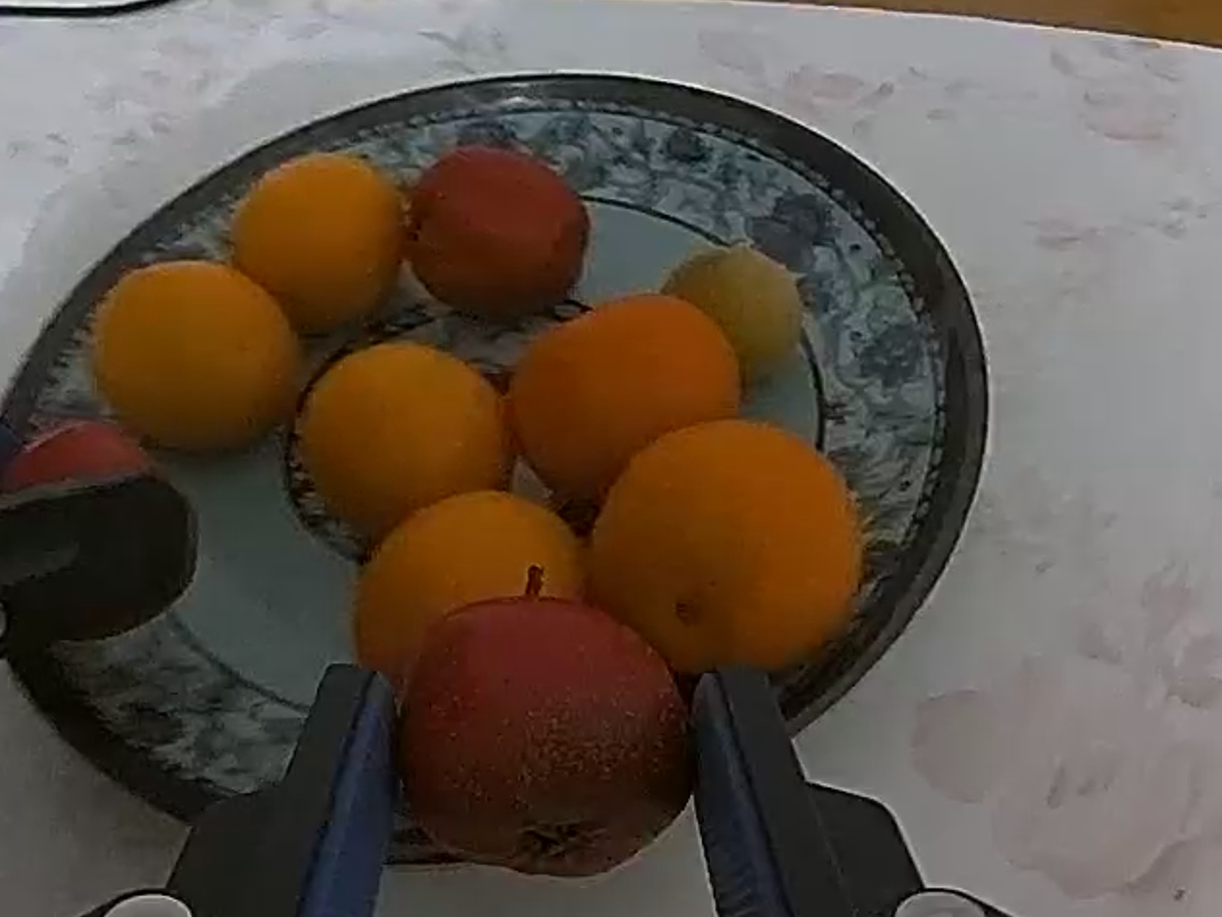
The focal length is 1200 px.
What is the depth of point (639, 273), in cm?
23.0
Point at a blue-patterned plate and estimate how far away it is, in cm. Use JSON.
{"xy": [188, 712], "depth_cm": 17.0}
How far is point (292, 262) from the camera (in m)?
0.211
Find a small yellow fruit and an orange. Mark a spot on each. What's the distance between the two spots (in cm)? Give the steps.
Small yellow fruit: at (737, 285), depth: about 19.3 cm
Orange: at (726, 546), depth: about 14.6 cm
Gap in the image plane: about 3.8 cm
Depth gap = 19.3 - 14.6 = 4.7 cm
Distance = sqrt(gap in the image plane^2 + depth gap^2) = sqrt(3.8^2 + 4.7^2) = 6.0 cm
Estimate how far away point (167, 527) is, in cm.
15.0
